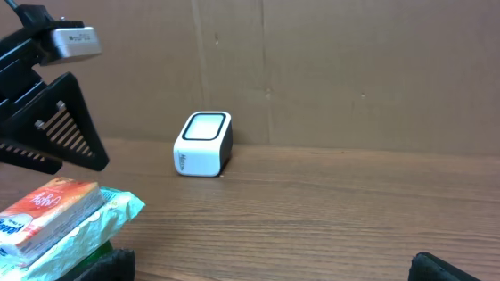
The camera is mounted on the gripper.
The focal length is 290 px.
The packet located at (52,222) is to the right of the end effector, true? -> no
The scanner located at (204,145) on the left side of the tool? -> yes
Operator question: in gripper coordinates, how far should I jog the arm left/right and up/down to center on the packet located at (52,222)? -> The in-plane displacement from the gripper axis to the packet located at (52,222) amounts to 170 millimeters to the left and 64 millimeters down.
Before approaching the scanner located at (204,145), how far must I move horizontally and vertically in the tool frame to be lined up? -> It's 123 millimeters to the left and 119 millimeters down.
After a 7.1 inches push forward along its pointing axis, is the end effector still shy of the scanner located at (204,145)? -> yes
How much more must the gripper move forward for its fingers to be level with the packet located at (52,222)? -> 107 millimeters in the pointing direction.
